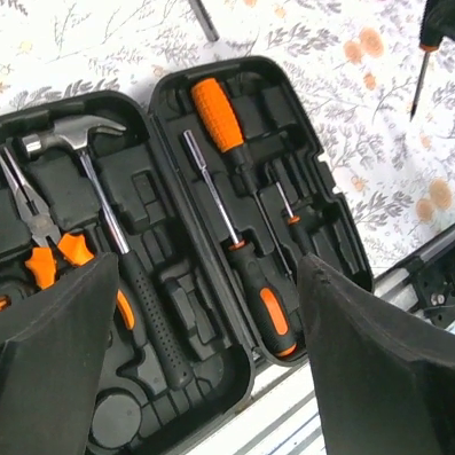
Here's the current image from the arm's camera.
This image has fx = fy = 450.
1. In the picture, do the jaws of the gripper sit to the left or to the right of the case at column 147, row 420?
[A] left [B] right
[B]
2. Where the case at column 147, row 420 currently is, that's where the black handle at column 177, row 368 should go; what's the move in the camera's left/right, up/down and forward/back directions?
[A] left: 2 cm, then up: 4 cm, then back: 0 cm [B] right: 2 cm, then up: 4 cm, then back: 0 cm [C] right: 2 cm, then down: 4 cm, then back: 0 cm [D] left: 2 cm, then down: 4 cm, then back: 0 cm
[D]
